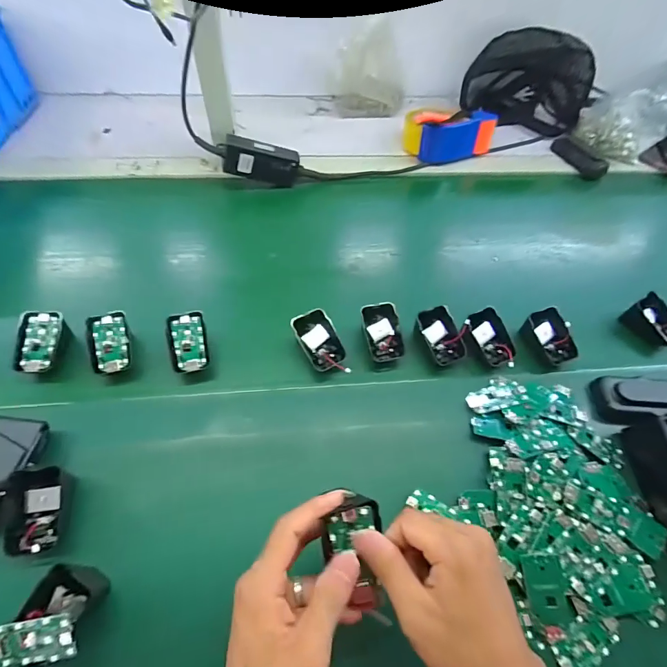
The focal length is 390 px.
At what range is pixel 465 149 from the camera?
698 mm

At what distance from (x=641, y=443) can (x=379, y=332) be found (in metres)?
0.30

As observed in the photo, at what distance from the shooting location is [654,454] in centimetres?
38.7

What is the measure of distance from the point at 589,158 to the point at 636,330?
1.281 ft

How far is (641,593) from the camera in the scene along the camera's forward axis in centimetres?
33.9

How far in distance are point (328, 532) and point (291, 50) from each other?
89.2 cm

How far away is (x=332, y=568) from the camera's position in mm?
248

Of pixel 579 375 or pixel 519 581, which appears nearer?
pixel 519 581

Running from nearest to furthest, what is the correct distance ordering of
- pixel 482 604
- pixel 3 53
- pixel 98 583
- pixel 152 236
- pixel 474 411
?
pixel 482 604 < pixel 98 583 < pixel 474 411 < pixel 3 53 < pixel 152 236

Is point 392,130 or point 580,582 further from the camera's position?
point 392,130

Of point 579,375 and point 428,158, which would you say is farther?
point 428,158

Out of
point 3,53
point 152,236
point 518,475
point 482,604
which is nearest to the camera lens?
point 482,604

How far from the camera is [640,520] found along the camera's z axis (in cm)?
36.5

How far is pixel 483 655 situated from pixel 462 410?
0.800ft

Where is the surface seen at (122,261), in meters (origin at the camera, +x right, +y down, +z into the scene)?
(-0.530, -0.181, 0.972)

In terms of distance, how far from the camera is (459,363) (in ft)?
1.52

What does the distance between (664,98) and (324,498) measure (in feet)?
2.77

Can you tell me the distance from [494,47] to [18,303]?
1.06 metres

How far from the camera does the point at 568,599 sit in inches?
13.47

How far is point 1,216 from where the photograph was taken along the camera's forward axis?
2.370 feet

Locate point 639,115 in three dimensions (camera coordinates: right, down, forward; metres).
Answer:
(0.554, -0.395, 0.702)

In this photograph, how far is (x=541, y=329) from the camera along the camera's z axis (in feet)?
1.61

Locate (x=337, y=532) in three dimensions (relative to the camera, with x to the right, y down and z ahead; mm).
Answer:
(3, 140, 272)
